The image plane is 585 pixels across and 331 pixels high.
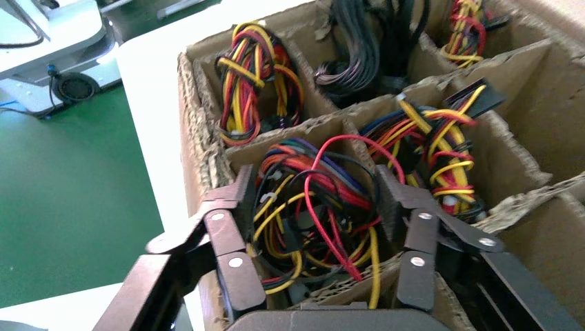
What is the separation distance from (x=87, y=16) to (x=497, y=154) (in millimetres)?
1884

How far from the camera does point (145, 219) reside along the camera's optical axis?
117.6cm

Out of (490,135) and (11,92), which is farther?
(11,92)

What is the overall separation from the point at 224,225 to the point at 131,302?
38 millimetres

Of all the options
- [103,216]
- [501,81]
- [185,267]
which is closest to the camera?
[185,267]

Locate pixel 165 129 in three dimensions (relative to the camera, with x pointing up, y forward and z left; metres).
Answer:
(0.073, 0.561, 0.242)

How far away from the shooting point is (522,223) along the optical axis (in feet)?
0.59

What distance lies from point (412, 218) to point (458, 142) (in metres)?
0.08

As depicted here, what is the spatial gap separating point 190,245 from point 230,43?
18.4 centimetres

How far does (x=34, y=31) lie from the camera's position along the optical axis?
1.37 meters

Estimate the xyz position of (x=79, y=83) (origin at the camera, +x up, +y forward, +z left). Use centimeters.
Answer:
(42.7, 149.7, 107.9)

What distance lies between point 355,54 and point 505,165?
11.3 cm

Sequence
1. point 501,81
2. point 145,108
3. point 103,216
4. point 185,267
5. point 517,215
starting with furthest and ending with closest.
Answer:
point 103,216
point 145,108
point 501,81
point 517,215
point 185,267

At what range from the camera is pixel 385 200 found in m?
0.14

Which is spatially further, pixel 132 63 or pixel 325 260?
pixel 132 63

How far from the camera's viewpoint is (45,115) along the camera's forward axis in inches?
62.09

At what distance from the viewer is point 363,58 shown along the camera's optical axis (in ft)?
0.63

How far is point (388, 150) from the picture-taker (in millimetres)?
192

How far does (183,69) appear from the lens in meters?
0.22

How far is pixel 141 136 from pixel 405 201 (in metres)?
0.56

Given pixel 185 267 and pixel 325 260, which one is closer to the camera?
pixel 185 267

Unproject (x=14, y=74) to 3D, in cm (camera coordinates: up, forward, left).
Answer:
(42.7, 135.4, 127.3)

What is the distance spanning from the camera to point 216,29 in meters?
0.71
